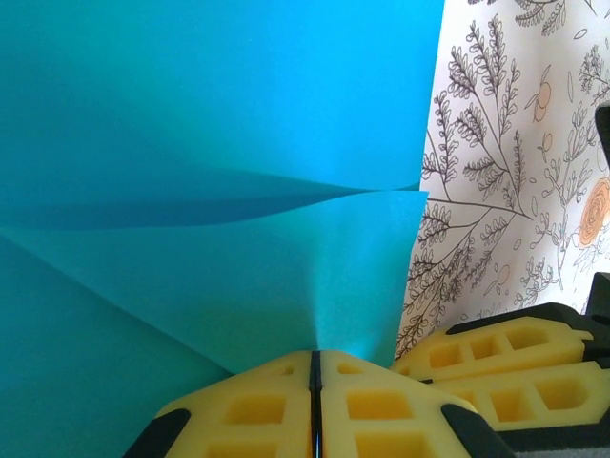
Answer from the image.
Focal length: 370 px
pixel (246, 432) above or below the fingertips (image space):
Below
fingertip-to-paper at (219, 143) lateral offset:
Left: 0.7 inches
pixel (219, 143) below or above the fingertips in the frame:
Above
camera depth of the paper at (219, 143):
2.6 inches
